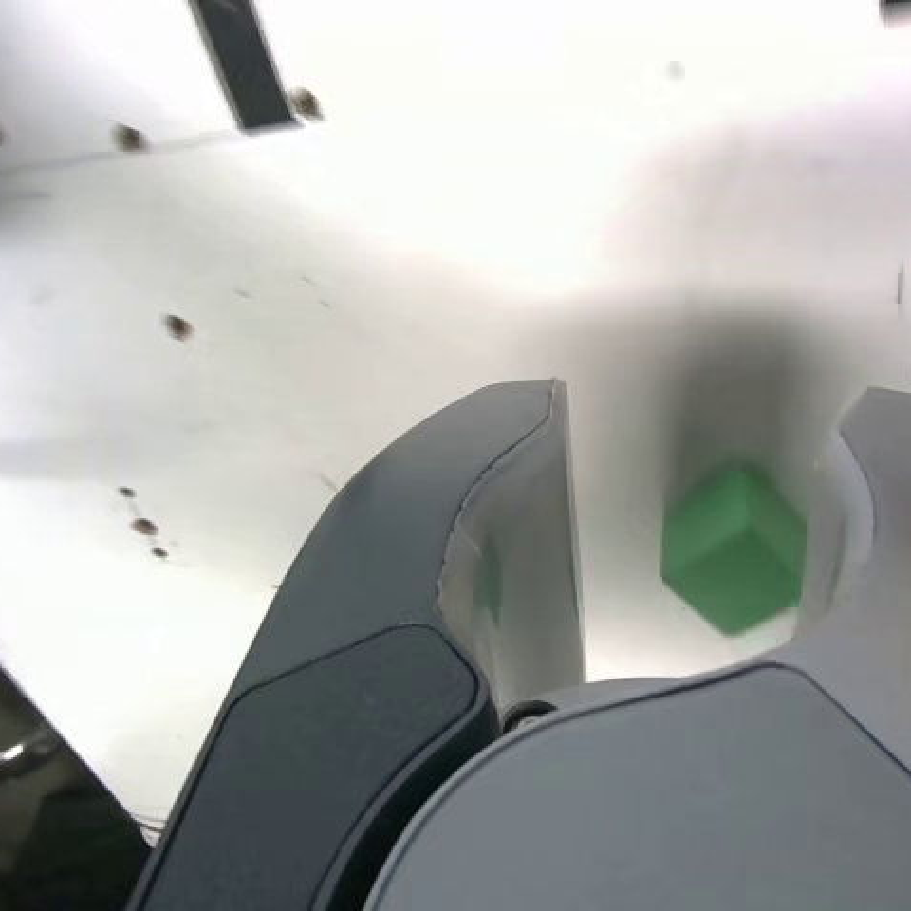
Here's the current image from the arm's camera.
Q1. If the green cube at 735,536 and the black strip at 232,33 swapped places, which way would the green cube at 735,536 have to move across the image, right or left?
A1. Left

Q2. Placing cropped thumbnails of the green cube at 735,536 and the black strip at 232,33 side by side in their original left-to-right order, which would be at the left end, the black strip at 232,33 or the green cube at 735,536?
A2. The black strip

